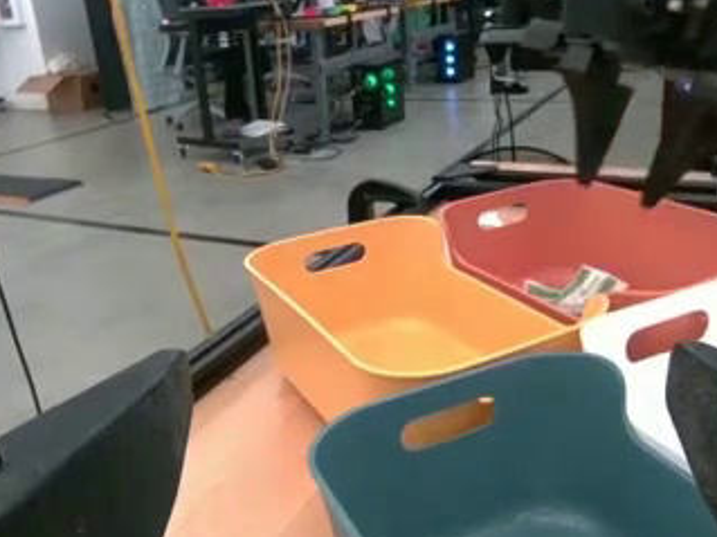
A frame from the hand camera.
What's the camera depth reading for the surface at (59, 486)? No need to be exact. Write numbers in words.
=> three inches
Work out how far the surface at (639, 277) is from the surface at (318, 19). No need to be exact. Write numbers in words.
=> one hundred thirty-four inches
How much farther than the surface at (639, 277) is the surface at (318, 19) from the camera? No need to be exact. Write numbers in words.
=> one hundred twenty-three inches
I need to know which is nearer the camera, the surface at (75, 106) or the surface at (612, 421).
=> the surface at (612, 421)
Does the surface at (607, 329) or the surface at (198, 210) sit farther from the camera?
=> the surface at (198, 210)
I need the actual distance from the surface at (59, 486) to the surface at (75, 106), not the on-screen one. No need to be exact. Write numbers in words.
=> two hundred nine inches
